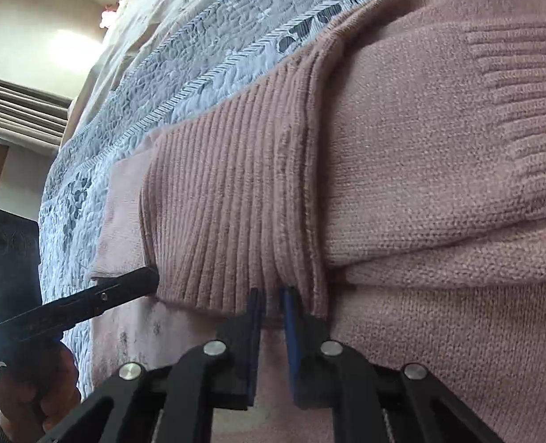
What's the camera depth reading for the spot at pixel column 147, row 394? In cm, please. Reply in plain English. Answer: The distance from the camera to the spot at pixel column 147, row 394 is 6.1 cm.
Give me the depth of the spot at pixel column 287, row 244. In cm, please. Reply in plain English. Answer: In this image, the depth of the spot at pixel column 287, row 244 is roughly 11.2 cm.
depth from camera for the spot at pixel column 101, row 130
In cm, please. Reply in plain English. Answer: The camera's distance to the spot at pixel column 101, row 130 comes out to 43.5 cm.
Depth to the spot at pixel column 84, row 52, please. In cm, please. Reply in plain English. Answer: The camera depth at the spot at pixel column 84, row 52 is 125.0 cm.
